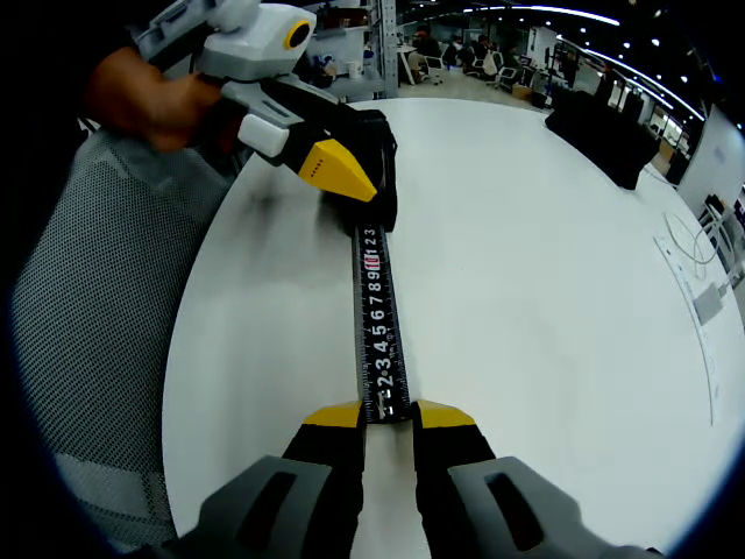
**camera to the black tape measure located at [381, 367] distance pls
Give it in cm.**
12.2

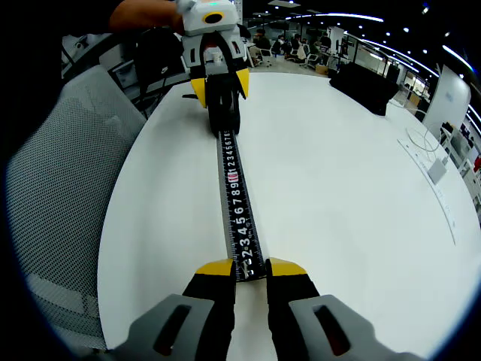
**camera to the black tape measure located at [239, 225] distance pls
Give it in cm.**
13.6

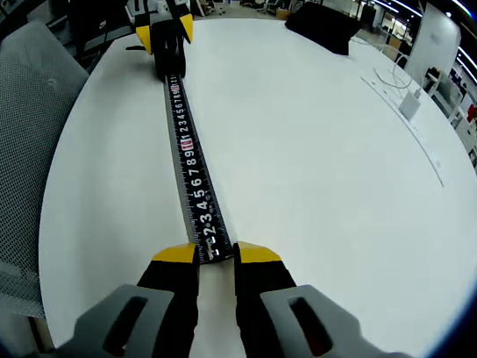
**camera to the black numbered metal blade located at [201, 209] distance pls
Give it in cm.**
13.0

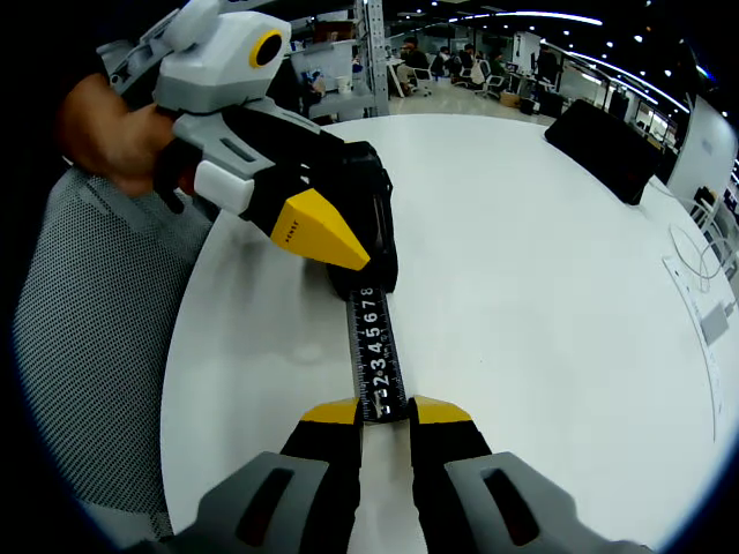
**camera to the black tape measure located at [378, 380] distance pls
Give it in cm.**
11.7

